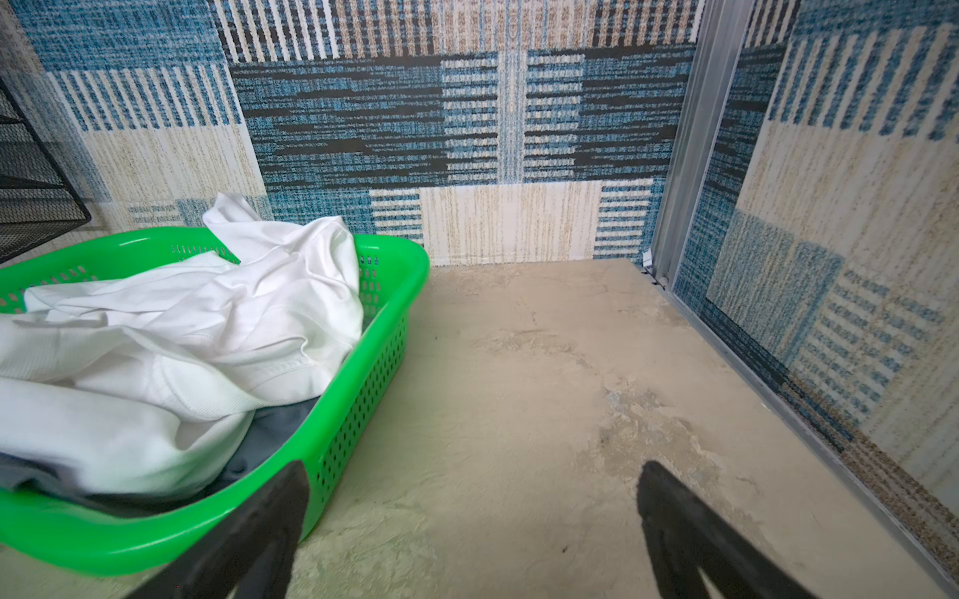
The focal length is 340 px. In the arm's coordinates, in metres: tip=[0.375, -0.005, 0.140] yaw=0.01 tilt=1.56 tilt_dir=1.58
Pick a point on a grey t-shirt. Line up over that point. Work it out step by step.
Grey t-shirt: pixel (275, 431)
Spot straight below the gripper: below the picture
Gap right in the picture ≈ -0.119 m
Gap up in the picture ≈ 0.085 m
Picture right, in the arm's axes = (cos(yaw), sin(yaw)) = (cos(0.01), sin(0.01)) = (1.000, 0.010)
Picture up, in the arm's axes = (-sin(yaw), cos(yaw)) = (-0.010, 1.000)
Move = gap right × picture right + gap up × picture up = -0.119 × (1.000, 0.010) + 0.085 × (-0.010, 1.000) = (-0.120, 0.084) m
New position = tip + move = (0.375, -0.005) + (-0.120, 0.084) = (0.255, 0.079) m
Distance to move = √((-0.120)² + 0.084²) = 0.146 m
Lined up already (within 0.02 m)? 0.146 ≥ 0.02, so no
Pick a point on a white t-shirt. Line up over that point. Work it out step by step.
White t-shirt: pixel (181, 332)
Spot straight below the gripper: below the picture
Gap right in the picture ≈ -0.204 m
Gap up in the picture ≈ 0.141 m
Picture right, in the arm's axes = (cos(yaw), sin(yaw)) = (cos(0.01), sin(0.01)) = (1.000, 0.010)
Picture up, in the arm's axes = (-sin(yaw), cos(yaw)) = (-0.010, 1.000)
Move = gap right × picture right + gap up × picture up = -0.204 × (1.000, 0.010) + 0.141 × (-0.010, 1.000) = (-0.205, 0.139) m
New position = tip + move = (0.375, -0.005) + (-0.205, 0.139) = (0.170, 0.134) m
Distance to move = √((-0.205)² + 0.139²) = 0.248 m
Lined up already (within 0.02 m)? 0.248 ≥ 0.02, so no
